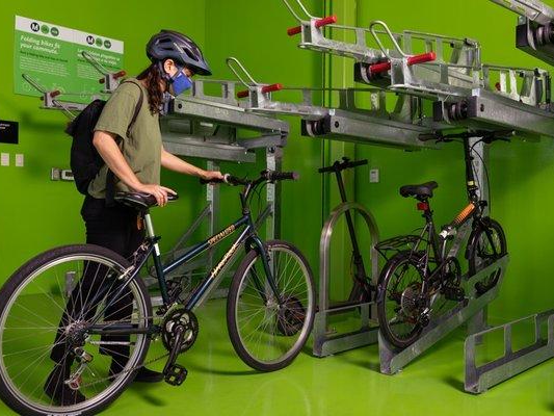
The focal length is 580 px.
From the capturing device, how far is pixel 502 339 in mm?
3511

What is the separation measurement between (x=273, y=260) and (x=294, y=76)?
267 cm

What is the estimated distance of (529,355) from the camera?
9.36 ft

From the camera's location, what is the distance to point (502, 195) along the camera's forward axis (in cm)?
393

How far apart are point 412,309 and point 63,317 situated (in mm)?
1635

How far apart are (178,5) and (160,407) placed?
466cm

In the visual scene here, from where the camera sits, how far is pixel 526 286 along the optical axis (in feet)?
12.6

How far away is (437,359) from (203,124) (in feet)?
8.26

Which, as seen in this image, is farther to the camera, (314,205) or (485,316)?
(314,205)

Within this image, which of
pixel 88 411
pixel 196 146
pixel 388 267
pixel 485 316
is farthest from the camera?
pixel 196 146

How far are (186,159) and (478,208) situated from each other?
3.03 m

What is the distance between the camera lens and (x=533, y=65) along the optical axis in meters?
3.81

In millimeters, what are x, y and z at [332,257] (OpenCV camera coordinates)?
(428, 383, 4513)

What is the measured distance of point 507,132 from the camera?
311cm

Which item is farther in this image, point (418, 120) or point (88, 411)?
point (418, 120)

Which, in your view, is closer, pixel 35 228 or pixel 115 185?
pixel 115 185

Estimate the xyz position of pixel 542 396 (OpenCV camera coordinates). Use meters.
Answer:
(1.14, 0.81, 2.51)

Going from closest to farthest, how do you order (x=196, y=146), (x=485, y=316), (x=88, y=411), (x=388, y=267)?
(x=88, y=411)
(x=388, y=267)
(x=485, y=316)
(x=196, y=146)

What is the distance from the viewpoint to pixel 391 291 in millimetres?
2827

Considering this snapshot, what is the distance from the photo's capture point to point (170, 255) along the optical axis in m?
4.45

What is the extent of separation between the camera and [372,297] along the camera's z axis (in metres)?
3.61

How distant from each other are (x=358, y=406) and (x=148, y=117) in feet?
4.76

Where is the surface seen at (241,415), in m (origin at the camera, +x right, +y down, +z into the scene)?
(-0.14, 0.80, 2.24)
